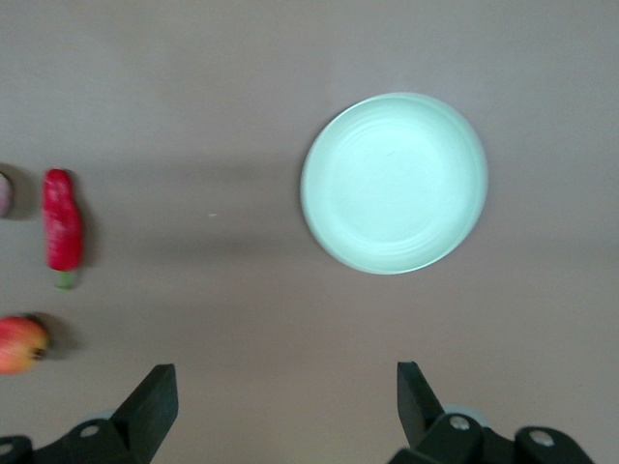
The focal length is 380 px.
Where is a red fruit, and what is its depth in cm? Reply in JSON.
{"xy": [19, 344], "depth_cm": 50.6}
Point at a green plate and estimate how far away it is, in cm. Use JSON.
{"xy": [395, 183], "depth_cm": 48.6}
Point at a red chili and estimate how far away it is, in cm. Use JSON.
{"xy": [64, 228], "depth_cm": 49.1}
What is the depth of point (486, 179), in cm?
47.7
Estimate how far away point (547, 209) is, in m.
0.49
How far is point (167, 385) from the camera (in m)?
0.14
